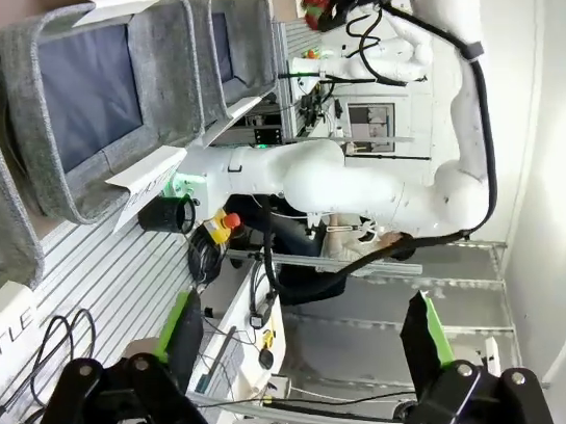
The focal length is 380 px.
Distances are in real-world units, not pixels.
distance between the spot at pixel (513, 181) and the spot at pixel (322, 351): 2.67 meters
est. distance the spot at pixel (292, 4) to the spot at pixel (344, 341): 2.64 meters
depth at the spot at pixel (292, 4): 1.80 meters
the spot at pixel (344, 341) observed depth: 3.12 meters
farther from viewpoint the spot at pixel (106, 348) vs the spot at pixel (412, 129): the spot at pixel (412, 129)
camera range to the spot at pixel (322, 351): 3.09 meters
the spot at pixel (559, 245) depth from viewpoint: 2.66 meters
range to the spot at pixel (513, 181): 3.53 meters
